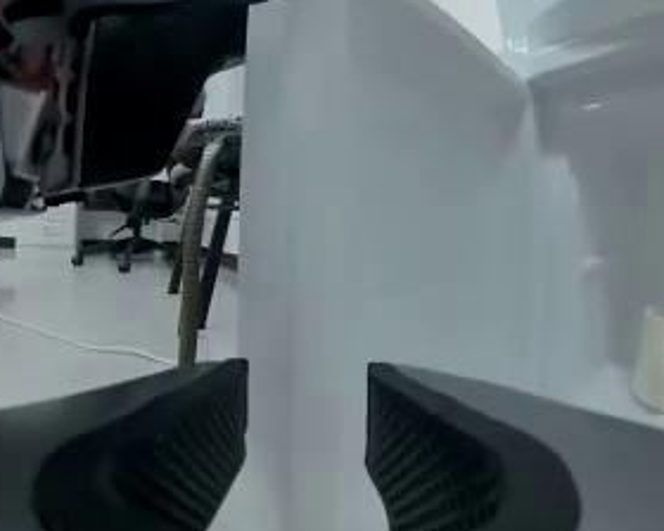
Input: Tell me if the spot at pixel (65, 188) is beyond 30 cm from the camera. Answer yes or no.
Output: No.
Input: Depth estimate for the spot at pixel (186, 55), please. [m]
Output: ~0.112 m.
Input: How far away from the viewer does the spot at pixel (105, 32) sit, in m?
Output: ~0.093 m.
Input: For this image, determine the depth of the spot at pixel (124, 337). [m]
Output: ~0.953 m.
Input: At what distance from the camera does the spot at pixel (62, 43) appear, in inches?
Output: ~3.4 in.
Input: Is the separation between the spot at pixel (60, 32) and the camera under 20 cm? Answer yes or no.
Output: Yes.
